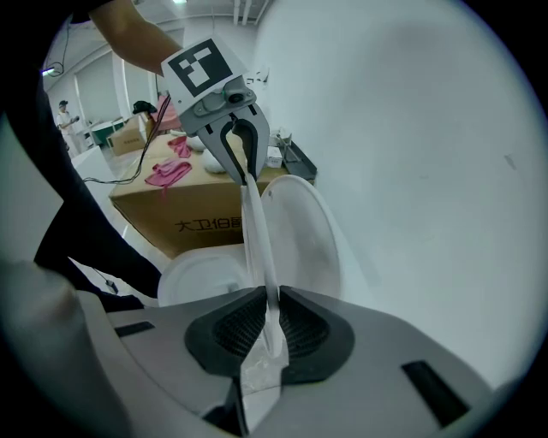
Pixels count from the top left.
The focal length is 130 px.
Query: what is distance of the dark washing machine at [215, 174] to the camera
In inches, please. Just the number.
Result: Dark washing machine not found.
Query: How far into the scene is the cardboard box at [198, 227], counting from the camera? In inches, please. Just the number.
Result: 20.9
